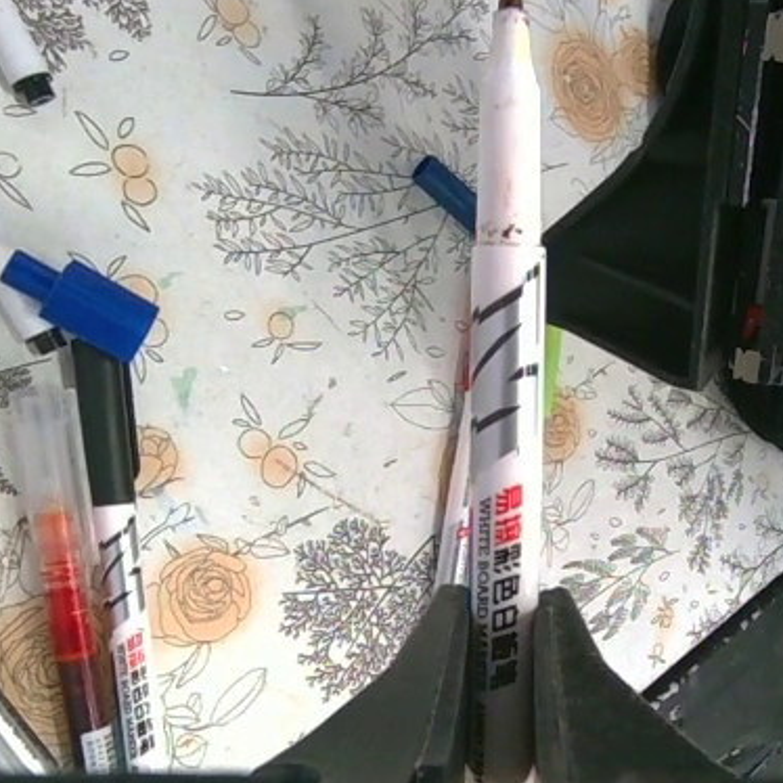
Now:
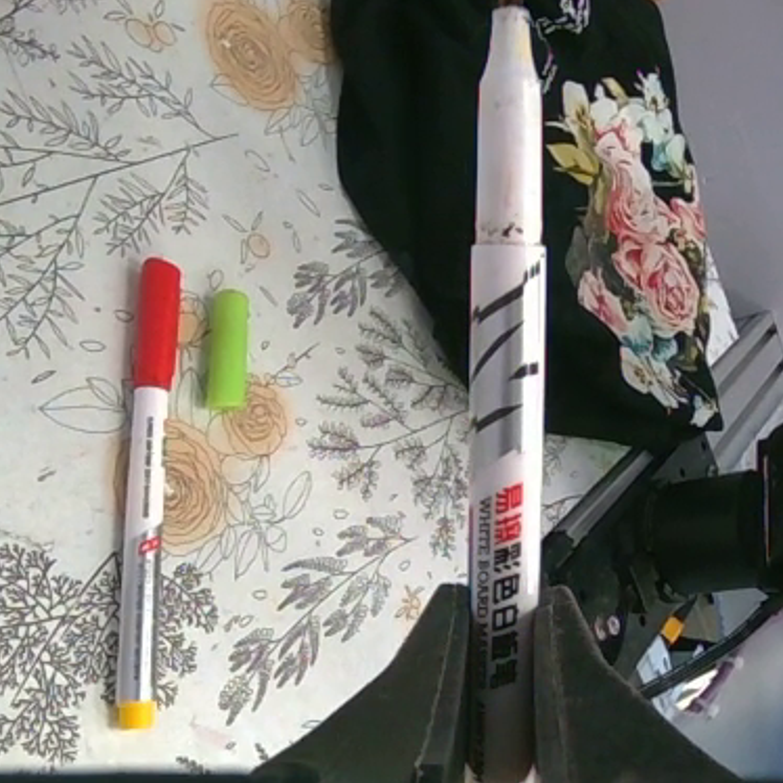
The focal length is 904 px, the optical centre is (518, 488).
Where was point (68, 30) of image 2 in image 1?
[445, 70]
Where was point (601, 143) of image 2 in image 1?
out of view
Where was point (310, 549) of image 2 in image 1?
[587, 551]
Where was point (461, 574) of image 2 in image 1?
[713, 590]
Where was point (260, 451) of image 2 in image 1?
[556, 457]
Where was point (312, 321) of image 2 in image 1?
hidden
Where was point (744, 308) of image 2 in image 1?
out of view
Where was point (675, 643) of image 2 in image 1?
out of view
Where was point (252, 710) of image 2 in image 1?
hidden
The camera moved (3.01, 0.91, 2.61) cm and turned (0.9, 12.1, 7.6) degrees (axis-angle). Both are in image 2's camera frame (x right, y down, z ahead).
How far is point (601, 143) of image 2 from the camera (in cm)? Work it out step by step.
In image 1: out of view, so can't triangulate
Depth ≈ 51.9 cm
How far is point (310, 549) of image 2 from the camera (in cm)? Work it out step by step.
In image 1: (587, 551)
Lens distortion: small
With the camera's turn undone = (587, 551) rotated by (-0.9, -12.1, -7.6) degrees = (405, 569)
Disparity in x = 405 − 310 = 95 px
Pixels from centre = 405 − 518 = -113 px
Depth = (focal length × move right − pixels from centre × move ahead) ÷ disparity = (904 × 3.01 − (-113) × 2.61) ÷ 95 = (2721.04 − (-294.93)) ÷ 95 = 3015.97 ÷ 95 = 31.7 cm
